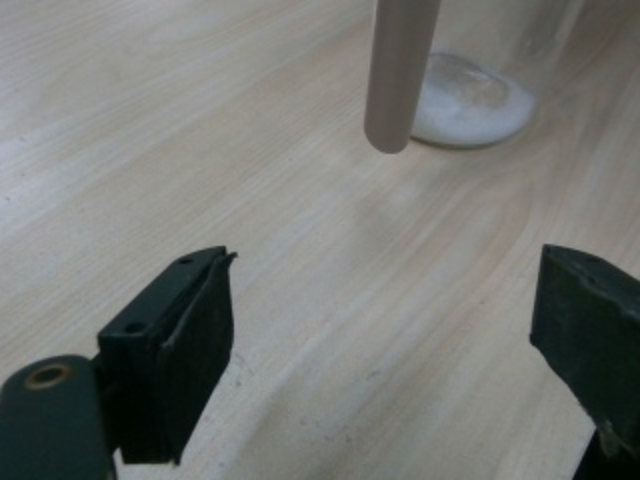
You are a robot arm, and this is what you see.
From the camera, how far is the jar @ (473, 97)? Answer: It's roughly 206 millimetres from the lens.
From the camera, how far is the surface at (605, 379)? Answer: It's roughly 72 millimetres from the lens.
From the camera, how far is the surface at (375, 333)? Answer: It's roughly 137 millimetres from the lens.
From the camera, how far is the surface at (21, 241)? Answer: It's roughly 160 millimetres from the lens.
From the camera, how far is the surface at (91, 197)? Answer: It's roughly 171 millimetres from the lens.
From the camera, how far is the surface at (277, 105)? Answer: It's roughly 203 millimetres from the lens.
